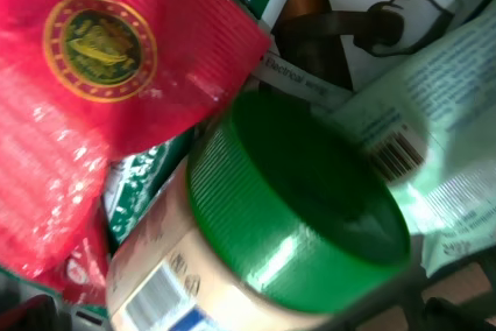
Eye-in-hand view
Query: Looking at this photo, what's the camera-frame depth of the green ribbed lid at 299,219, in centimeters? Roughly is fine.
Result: Approx. 8 cm
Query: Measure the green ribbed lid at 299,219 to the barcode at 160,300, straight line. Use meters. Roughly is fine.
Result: Approx. 0.05 m
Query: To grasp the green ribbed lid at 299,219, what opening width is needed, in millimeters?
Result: Approx. 55 mm
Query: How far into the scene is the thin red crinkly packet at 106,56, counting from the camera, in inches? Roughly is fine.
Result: Approx. 4 in
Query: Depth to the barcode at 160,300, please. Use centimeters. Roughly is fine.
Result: Approx. 11 cm
